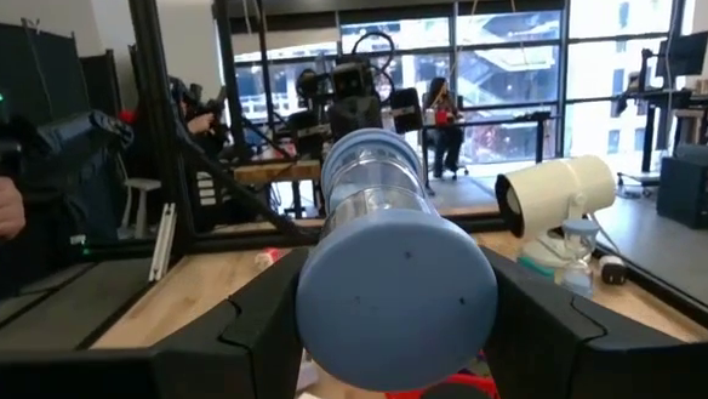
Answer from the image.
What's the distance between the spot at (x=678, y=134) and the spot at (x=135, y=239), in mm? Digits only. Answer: 4045
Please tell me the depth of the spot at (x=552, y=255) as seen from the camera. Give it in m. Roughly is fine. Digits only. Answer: 0.62
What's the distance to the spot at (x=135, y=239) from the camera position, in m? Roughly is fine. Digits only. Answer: 0.83
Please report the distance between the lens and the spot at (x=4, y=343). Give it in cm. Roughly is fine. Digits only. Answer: 51
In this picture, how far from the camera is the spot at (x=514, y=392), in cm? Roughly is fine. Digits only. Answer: 8
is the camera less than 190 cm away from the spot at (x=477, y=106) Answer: Nope
